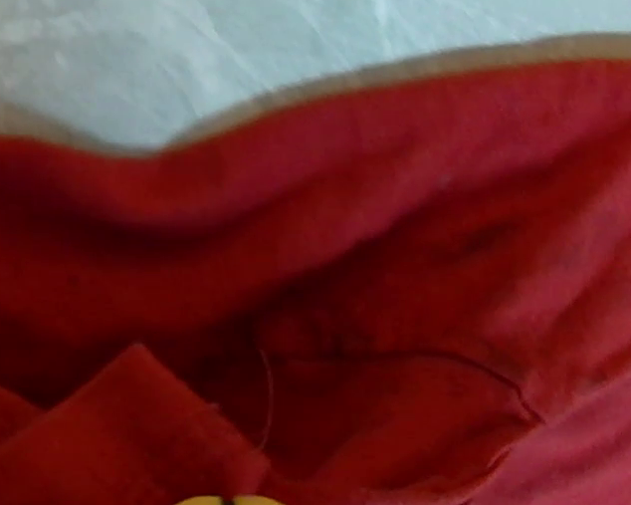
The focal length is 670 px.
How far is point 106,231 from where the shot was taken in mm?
138

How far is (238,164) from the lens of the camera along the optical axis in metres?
0.150

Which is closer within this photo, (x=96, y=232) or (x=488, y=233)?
(x=96, y=232)

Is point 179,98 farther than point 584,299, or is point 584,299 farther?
point 584,299

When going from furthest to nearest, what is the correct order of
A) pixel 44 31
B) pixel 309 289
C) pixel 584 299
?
pixel 584 299 > pixel 309 289 > pixel 44 31

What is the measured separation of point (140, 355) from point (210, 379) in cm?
4.0

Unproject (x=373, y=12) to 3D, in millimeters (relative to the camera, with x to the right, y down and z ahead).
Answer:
(17, -63, 169)

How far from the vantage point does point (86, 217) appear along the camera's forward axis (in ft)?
0.444

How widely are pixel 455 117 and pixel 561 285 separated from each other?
6.3 centimetres

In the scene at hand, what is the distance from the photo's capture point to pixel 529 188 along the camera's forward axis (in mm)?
190

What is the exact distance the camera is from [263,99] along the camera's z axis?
0.158m

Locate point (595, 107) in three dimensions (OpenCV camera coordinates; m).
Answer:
(0.092, -0.044, 0.197)

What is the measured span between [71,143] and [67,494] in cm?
7.8

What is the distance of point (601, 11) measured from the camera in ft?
0.683

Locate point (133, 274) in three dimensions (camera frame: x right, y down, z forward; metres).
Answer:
(-0.039, 0.005, 0.141)

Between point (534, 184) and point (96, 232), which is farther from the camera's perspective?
point (534, 184)

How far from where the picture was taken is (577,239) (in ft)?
0.638

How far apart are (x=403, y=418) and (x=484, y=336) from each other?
0.110 feet

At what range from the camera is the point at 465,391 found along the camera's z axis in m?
0.179

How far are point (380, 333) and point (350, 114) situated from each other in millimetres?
55

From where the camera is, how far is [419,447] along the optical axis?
0.559 feet

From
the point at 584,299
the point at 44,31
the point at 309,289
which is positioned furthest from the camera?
the point at 584,299

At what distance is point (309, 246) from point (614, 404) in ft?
0.450
